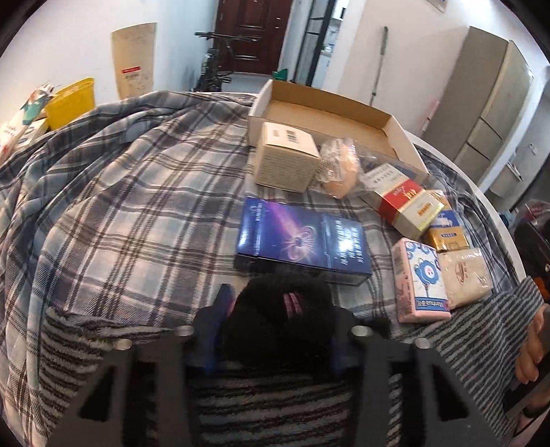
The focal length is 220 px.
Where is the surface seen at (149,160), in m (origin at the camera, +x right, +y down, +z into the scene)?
(-0.132, -0.068, 0.195)

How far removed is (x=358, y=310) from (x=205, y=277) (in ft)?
0.359

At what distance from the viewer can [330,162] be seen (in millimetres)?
190

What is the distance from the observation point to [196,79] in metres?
2.212

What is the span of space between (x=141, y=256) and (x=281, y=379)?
4.89 inches

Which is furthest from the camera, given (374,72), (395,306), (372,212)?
(374,72)

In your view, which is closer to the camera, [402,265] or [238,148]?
[402,265]

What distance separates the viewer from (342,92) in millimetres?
1251

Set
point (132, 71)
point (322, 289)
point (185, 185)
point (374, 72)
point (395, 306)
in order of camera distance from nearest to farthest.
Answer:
point (322, 289) → point (395, 306) → point (185, 185) → point (132, 71) → point (374, 72)

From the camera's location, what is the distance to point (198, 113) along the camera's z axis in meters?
0.254

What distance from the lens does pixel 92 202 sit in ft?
0.474

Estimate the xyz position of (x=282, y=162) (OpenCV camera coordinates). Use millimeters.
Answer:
(6, -53, 182)

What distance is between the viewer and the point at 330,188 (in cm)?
19.8

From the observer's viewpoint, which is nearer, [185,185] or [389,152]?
[185,185]

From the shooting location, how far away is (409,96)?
1.237 metres

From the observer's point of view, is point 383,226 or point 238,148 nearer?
point 383,226

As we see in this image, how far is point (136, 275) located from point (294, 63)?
327.0 cm

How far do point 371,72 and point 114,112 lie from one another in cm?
155.4

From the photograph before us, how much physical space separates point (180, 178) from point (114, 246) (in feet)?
0.293

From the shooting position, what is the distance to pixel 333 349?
6.7 cm

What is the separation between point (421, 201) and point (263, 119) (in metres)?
0.185

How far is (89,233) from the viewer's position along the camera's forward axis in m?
0.131

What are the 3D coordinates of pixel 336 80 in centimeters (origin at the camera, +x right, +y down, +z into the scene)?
(43.4, -101.7, 125.2)
